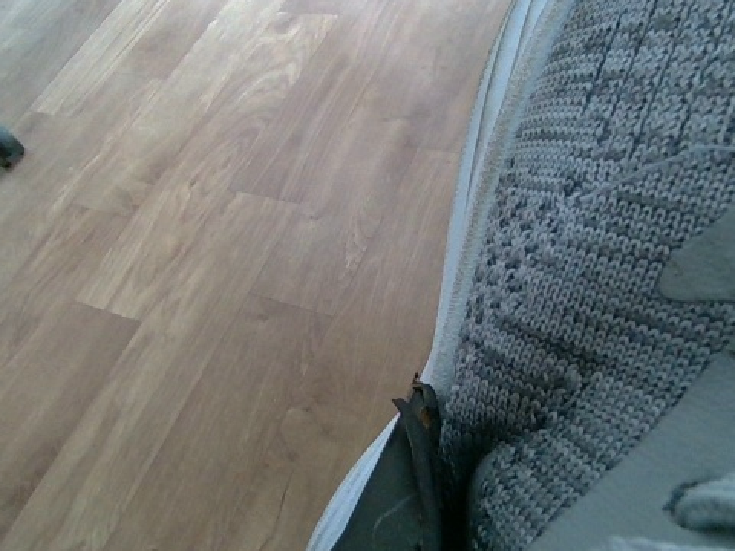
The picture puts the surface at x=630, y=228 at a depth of 2.6in.
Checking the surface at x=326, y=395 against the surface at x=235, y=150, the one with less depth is the surface at x=326, y=395.
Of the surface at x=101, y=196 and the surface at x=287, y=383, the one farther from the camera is the surface at x=101, y=196.
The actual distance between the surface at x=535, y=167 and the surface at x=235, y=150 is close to 31.1in.
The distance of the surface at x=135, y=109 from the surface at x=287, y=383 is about 21.9in.
